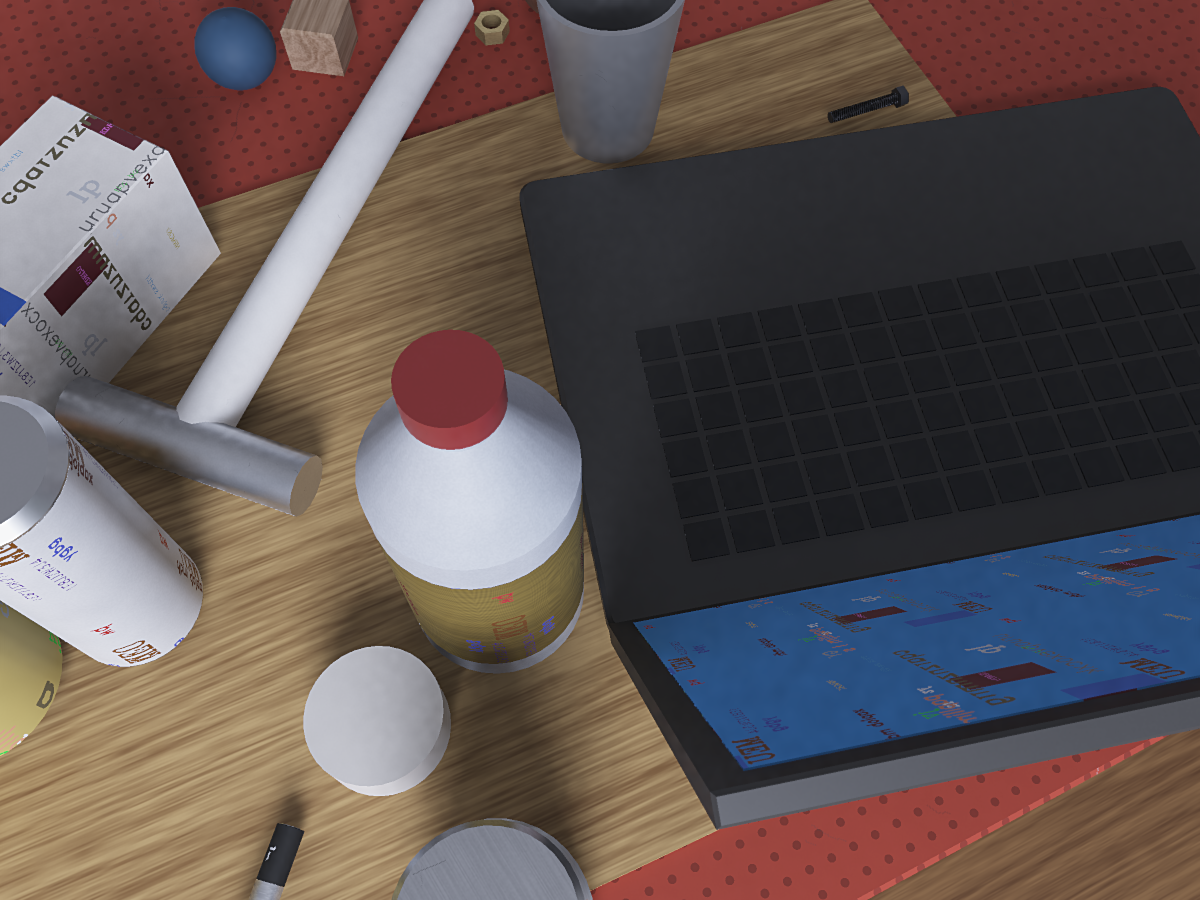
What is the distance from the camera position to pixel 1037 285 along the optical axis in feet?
1.628

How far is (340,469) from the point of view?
1.534ft

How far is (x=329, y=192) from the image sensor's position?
1.644 feet

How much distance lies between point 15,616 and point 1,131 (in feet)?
0.950

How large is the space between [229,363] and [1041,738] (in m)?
0.358

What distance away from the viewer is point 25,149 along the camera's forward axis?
45.0 cm

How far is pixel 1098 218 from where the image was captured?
1.687ft

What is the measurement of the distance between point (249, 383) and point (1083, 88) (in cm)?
45.0

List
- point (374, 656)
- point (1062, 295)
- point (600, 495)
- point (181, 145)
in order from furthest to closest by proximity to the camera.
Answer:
point (181, 145) → point (1062, 295) → point (600, 495) → point (374, 656)

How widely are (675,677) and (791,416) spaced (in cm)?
18.0

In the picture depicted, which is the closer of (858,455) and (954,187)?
(858,455)

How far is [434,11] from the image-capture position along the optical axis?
552 mm

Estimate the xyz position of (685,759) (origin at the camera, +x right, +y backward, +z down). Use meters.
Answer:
(0.020, -0.251, 0.072)

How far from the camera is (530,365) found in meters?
0.491

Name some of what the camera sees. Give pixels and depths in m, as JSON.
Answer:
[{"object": "bolt", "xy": [894, 98], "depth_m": 0.553}, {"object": "laptop", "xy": [891, 442], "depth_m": 0.462}]

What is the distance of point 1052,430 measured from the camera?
46.4 centimetres

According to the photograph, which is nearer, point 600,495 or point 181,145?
point 600,495

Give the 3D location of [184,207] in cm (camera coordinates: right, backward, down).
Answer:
(-18.4, -47.7, -10.7)
